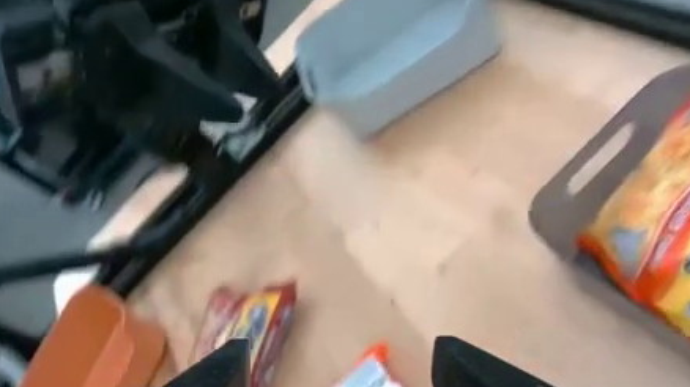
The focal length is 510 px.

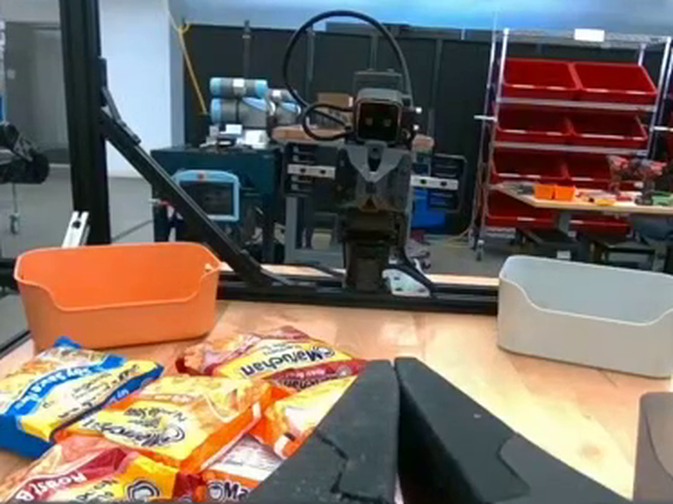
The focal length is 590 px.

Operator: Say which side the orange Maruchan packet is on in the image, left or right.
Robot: Left
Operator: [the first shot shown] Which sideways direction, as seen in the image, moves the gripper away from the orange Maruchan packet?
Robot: Left
